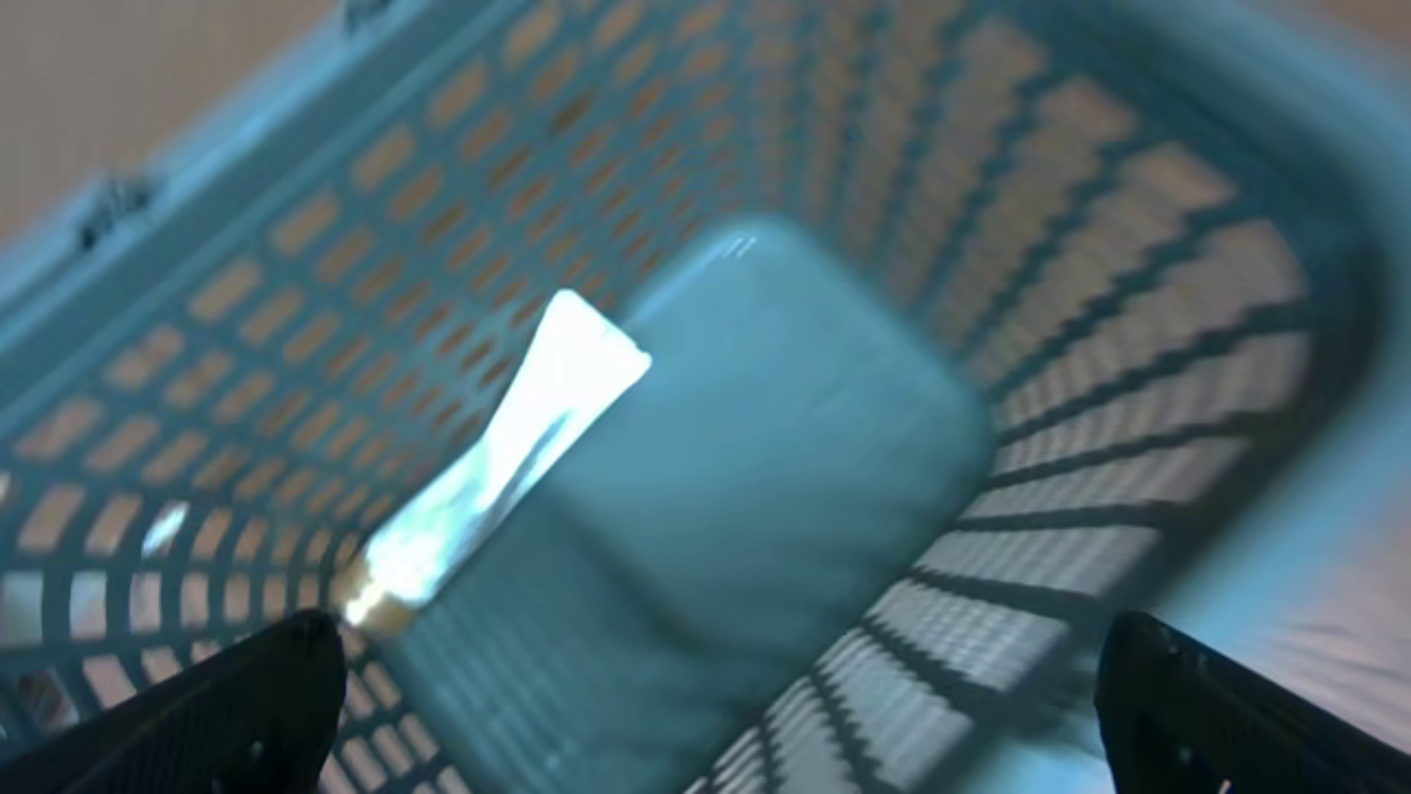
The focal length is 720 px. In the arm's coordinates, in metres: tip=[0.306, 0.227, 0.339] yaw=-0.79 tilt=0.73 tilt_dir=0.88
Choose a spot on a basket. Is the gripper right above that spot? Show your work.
Basket: at (982, 263)
Going straight down, the gripper lands at: (755, 612)
Error right in the image ≈ 0.109 m
Error up in the image ≈ 0.155 m
Image right, in the arm's axes = (cos(yaw), sin(yaw)) = (cos(-0.79), sin(-0.79)) = (0.704, -0.710)
Image up, in the arm's axes = (-sin(yaw), cos(yaw)) = (0.710, 0.704)
Move = error right × image right + error up × image up = 0.109 × (0.704, -0.710) + 0.155 × (0.710, 0.704) = (0.187, 0.032) m
Goal = tip + move = (0.306, 0.227) + (0.187, 0.032) = (0.493, 0.259) m
Distance to move = √(0.187² + 0.032²) = 0.190 m
Lined up (within 0.02 m)? 0.190 ≥ 0.02, so no
